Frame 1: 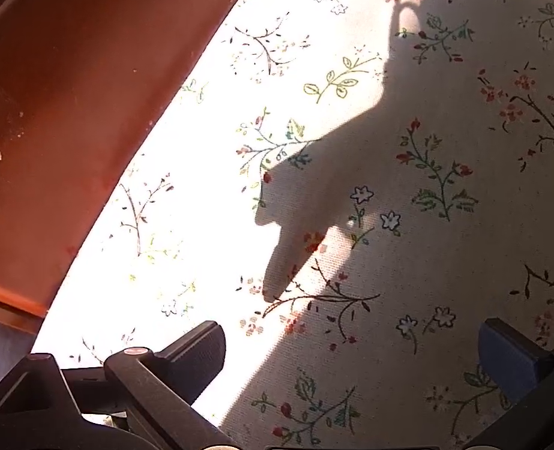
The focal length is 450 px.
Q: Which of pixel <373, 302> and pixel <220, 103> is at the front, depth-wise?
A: Pixel <373, 302>.
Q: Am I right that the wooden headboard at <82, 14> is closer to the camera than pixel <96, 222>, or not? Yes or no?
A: Yes.
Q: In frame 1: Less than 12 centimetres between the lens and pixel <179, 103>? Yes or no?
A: No.
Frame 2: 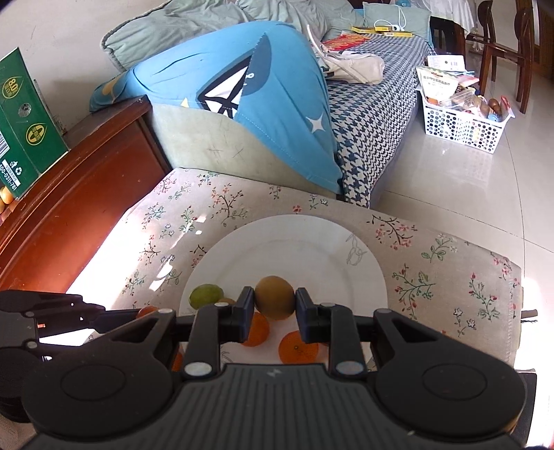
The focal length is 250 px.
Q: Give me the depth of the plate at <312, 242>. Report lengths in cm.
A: About 27.2 centimetres.
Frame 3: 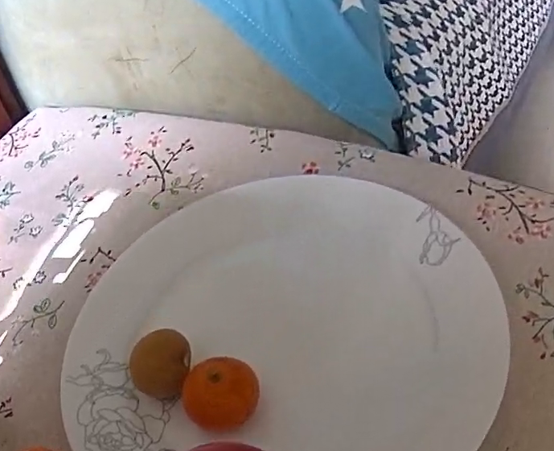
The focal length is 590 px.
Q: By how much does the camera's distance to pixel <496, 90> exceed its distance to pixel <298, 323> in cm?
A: About 37.7 centimetres.
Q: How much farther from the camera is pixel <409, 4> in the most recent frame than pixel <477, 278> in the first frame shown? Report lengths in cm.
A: 28.4 centimetres.
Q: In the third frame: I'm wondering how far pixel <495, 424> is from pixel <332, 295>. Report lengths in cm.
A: About 9.8 centimetres.
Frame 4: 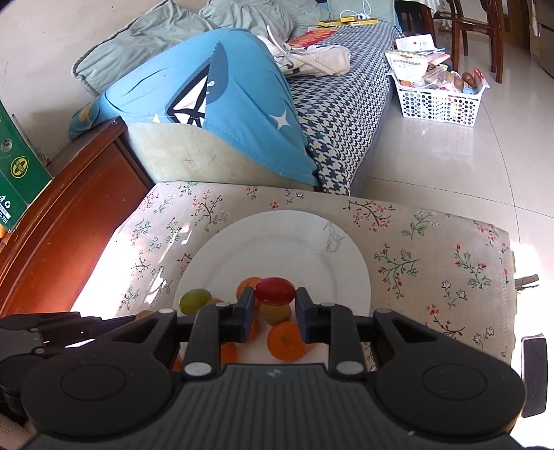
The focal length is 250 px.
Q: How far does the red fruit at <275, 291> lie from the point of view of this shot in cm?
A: About 14.2 centimetres.
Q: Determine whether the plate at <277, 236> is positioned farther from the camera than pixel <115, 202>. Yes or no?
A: No.
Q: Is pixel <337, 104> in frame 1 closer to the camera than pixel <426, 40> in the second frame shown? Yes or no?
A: Yes.
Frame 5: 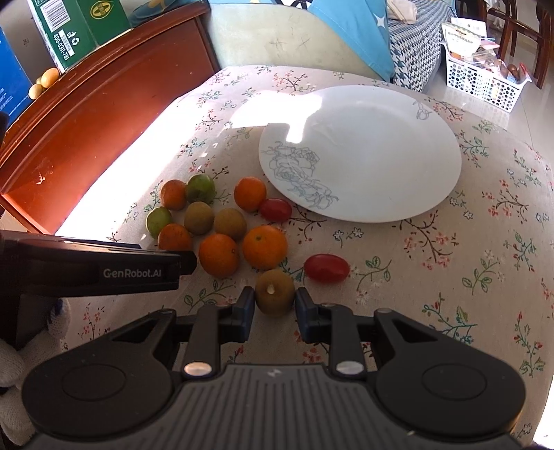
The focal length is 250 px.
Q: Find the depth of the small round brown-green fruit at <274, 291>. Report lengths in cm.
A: About 14.0 centimetres.
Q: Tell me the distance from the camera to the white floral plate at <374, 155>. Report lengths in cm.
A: About 22.6 centimetres.
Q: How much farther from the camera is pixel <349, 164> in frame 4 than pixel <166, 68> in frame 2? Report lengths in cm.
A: 16.4 centimetres.
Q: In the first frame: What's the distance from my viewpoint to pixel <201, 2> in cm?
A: About 25.9 centimetres.
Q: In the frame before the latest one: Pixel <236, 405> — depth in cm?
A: About 4.5 centimetres.
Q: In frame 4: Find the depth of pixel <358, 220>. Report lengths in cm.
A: About 27.0 centimetres.
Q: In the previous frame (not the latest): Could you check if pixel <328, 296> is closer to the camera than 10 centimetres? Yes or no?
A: No.
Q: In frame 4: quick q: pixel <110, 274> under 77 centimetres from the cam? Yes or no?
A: Yes.
